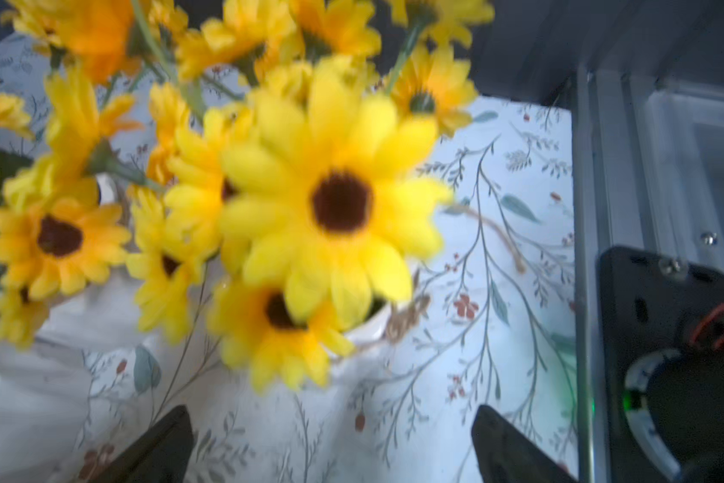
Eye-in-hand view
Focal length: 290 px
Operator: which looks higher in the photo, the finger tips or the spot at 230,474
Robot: the finger tips
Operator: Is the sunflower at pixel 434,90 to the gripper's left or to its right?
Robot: right
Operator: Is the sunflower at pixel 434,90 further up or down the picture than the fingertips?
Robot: up
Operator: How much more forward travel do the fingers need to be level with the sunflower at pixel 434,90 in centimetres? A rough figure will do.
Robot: 7
